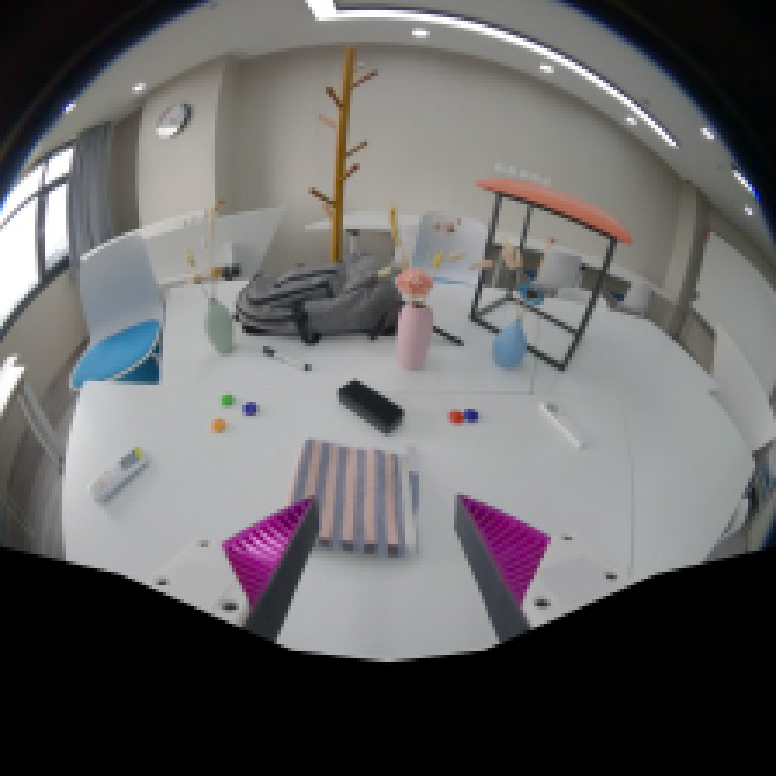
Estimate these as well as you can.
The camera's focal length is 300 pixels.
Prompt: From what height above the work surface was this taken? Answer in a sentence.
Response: The camera is at 427mm.

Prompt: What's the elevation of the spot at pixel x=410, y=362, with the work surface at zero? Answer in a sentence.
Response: It's 22mm up.

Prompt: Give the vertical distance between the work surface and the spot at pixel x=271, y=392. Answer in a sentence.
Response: It's 0mm up.

